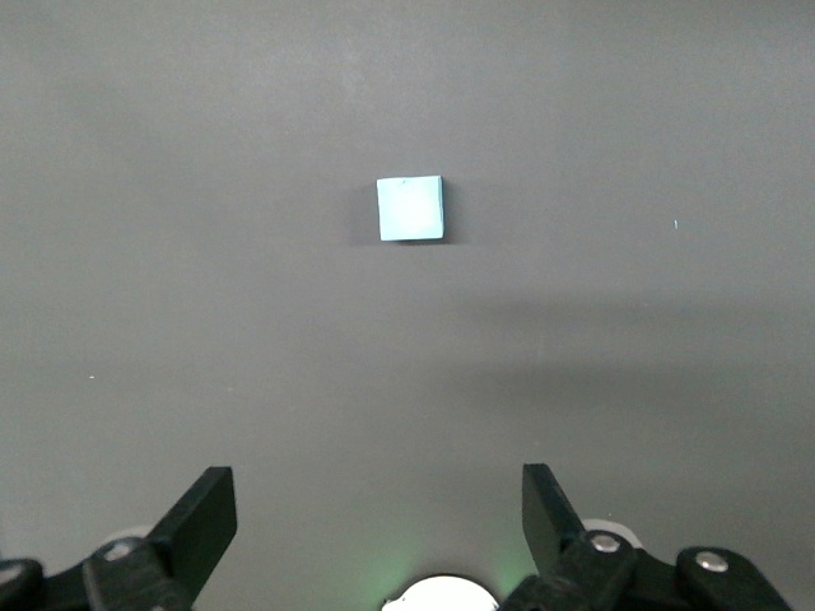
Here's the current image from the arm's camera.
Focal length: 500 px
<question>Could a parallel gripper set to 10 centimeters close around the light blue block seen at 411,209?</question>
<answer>Yes</answer>
